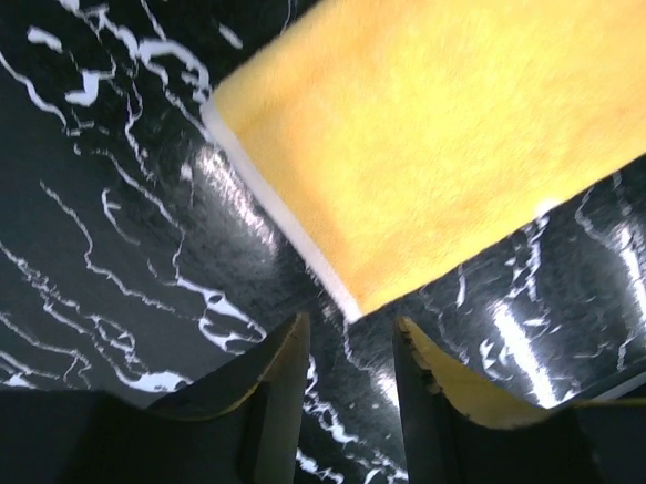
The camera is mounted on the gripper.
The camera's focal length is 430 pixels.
To grasp the yellow towel near (400, 132), the jaws have to slide right.
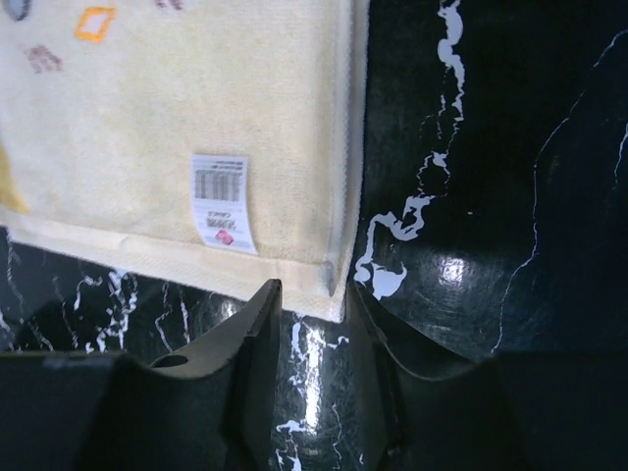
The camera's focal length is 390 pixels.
To grasp the white barcode label near (219, 176), the jaws have to slide left.
